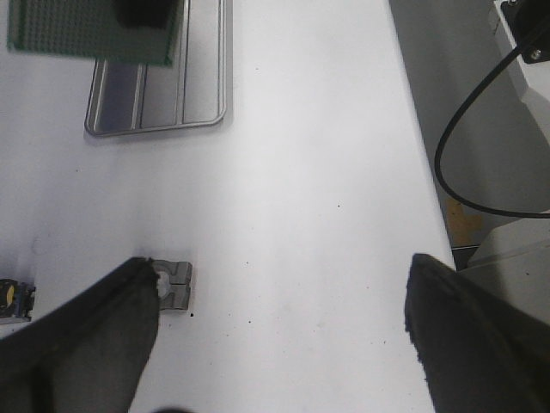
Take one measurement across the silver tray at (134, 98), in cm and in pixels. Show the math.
Physical size: about 14.2 cm
Opposite edges: (95, 68), (225, 68)
Apparent size = 225 - 95 = 130 px
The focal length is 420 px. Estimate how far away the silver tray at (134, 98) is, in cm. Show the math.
Distance = focal length * physical size / apparent size = 420 * 14.2 / 130 = 45.9 cm
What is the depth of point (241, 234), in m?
0.365
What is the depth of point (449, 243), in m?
0.344
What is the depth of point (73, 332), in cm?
7.3
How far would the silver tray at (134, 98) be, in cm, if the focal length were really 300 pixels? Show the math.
Distance = focal length * physical size / apparent size = 300 * 14.2 / 130 = 32.8 cm
